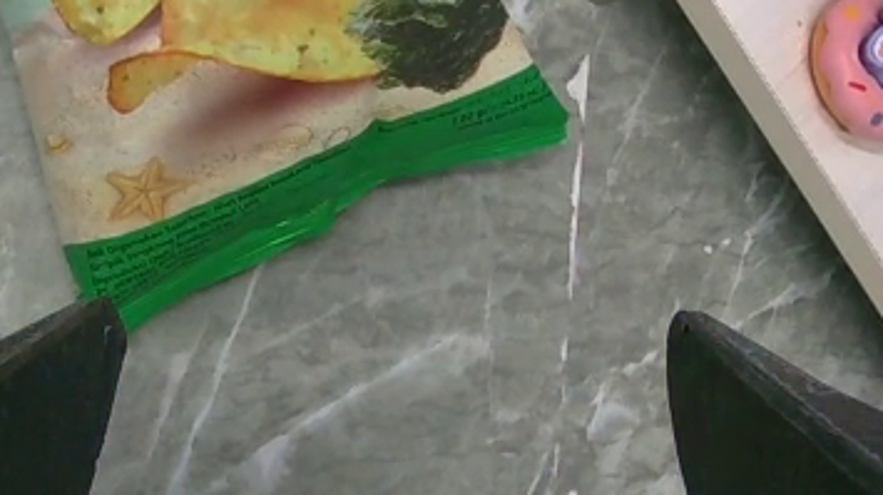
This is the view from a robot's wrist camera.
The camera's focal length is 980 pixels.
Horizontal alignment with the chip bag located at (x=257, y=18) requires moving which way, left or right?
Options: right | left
left
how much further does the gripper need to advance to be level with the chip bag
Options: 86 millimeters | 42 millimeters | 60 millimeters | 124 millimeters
124 millimeters
